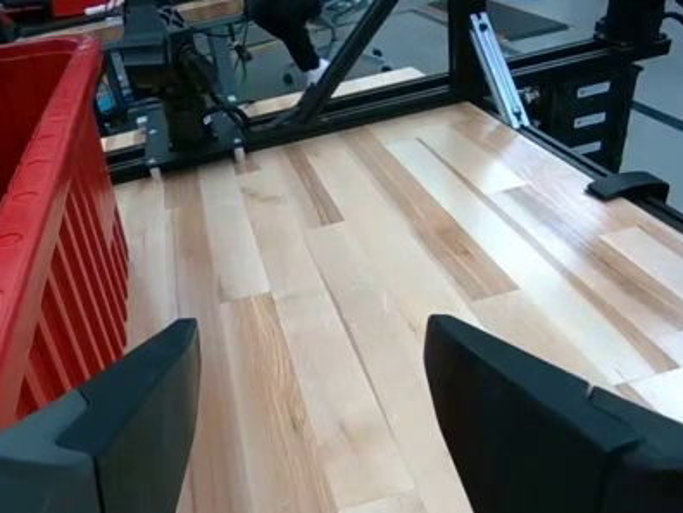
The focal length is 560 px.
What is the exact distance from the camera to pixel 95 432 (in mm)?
61

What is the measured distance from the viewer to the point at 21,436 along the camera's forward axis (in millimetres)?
59

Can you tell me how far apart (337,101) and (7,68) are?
45.1 centimetres

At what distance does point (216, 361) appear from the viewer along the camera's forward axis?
41.4 centimetres

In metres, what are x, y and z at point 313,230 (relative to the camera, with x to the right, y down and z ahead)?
(-0.030, -0.026, 0.557)

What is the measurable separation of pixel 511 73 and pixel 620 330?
1.678 ft

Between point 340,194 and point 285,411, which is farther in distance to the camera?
point 340,194

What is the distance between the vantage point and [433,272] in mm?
479

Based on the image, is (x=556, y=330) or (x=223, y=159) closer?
(x=556, y=330)

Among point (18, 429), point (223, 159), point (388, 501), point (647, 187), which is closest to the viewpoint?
point (18, 429)

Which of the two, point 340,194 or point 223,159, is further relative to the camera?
point 223,159

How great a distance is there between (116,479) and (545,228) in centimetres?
50.0

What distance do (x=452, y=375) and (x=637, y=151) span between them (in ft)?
9.525

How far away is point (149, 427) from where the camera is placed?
0.072 meters

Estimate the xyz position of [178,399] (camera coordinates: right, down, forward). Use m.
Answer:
(-0.026, 0.023, 0.086)

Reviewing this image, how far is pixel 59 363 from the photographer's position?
211mm

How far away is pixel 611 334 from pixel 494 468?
1.164 feet

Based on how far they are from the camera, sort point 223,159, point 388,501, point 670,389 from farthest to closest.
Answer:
point 223,159 > point 670,389 > point 388,501

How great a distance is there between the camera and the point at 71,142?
25.6cm

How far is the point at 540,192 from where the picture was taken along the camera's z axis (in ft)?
1.869

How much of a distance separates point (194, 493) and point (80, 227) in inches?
6.65

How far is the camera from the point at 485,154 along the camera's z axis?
0.654 metres

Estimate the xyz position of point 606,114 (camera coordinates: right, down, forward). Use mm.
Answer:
(382, -208, 868)
